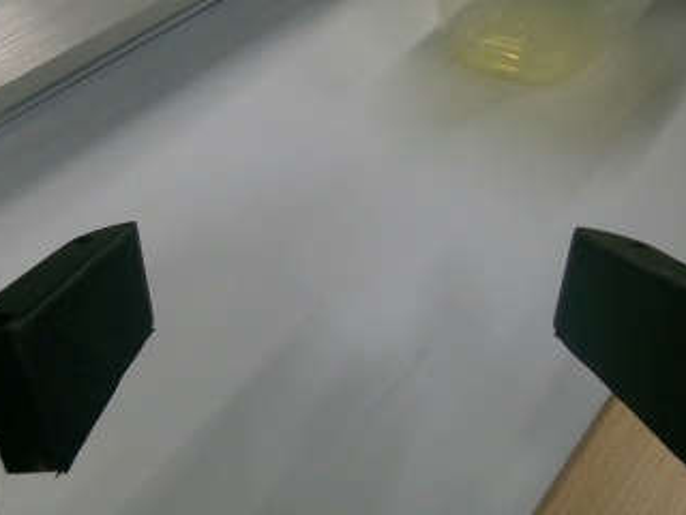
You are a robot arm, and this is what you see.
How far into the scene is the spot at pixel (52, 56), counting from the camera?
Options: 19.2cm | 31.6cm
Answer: 19.2cm
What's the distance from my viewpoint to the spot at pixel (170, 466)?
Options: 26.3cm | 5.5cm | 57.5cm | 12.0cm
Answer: 12.0cm
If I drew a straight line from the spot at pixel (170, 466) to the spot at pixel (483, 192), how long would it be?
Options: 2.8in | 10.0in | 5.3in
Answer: 5.3in
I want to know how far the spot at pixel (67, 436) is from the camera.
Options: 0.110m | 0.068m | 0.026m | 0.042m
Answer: 0.068m
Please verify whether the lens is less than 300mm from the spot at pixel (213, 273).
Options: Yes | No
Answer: Yes
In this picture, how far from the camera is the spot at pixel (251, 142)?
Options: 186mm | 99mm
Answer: 186mm
